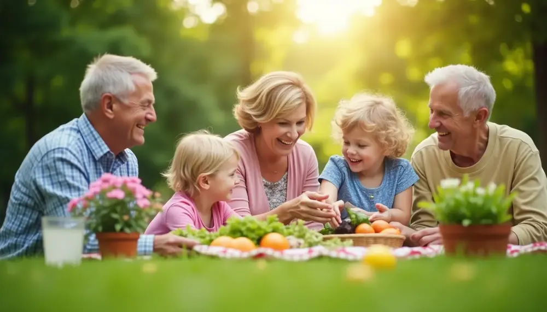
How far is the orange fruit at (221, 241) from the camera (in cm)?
414.8
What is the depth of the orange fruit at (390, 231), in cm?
472.3
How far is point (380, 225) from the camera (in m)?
4.95
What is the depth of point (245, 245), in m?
4.12
